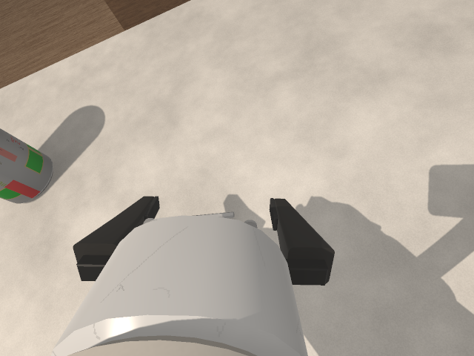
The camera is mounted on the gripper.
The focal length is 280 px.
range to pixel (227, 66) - 277 mm.
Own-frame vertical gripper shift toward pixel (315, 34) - Up.
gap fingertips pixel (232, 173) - 73 mm.
